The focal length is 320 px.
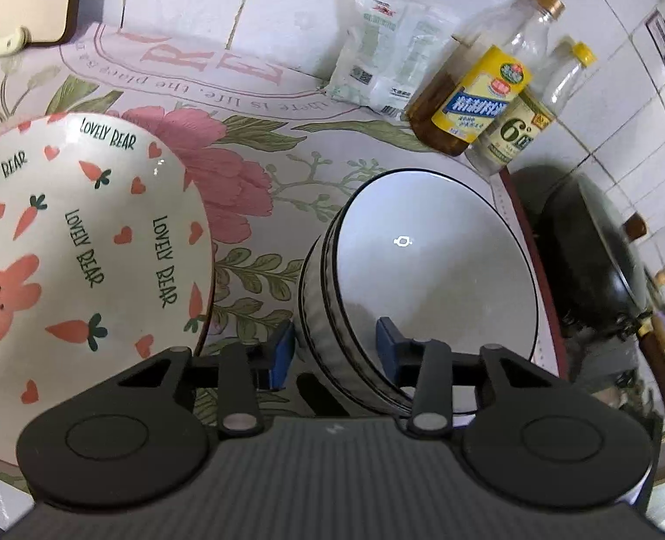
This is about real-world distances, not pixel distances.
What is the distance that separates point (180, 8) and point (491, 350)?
1.385 ft

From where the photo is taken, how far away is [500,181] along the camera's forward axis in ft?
1.433

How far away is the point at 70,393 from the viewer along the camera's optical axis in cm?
10.9

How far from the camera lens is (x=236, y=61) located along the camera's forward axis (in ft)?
0.986

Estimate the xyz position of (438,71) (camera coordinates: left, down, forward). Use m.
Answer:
(-0.130, -0.242, 0.330)

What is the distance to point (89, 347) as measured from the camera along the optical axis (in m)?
0.124

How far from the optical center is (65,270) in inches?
5.19

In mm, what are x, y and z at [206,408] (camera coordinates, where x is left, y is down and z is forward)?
(68, 76, 157)

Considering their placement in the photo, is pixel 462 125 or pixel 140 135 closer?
pixel 140 135

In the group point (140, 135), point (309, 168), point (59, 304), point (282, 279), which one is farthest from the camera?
point (309, 168)

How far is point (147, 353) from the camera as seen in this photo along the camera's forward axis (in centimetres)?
13.2

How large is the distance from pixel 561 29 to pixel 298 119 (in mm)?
365

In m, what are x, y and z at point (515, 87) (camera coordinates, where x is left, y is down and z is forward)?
(-0.214, -0.209, 0.291)

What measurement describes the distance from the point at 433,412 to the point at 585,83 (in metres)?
0.527

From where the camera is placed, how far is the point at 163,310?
0.144 meters

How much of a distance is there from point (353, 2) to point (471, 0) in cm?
13.8

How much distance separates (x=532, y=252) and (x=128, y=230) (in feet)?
1.476

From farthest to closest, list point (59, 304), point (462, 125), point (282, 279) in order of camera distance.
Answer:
point (462, 125) → point (282, 279) → point (59, 304)

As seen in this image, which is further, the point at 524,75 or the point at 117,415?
the point at 524,75

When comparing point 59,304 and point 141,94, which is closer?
point 59,304

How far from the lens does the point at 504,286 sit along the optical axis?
6.61 inches

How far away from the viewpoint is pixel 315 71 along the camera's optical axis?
34.4cm

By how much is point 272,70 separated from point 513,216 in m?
0.371
